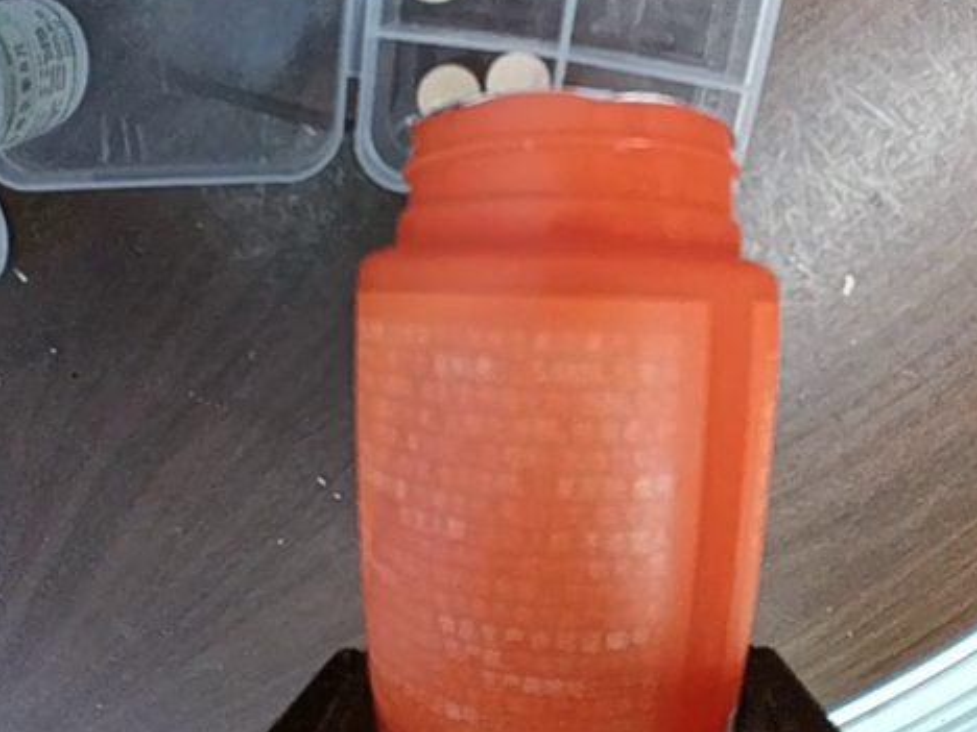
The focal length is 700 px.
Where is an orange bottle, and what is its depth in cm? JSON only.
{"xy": [570, 330], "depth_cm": 6.2}
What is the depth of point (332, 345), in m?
0.149
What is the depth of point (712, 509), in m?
0.068
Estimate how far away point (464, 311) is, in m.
0.065
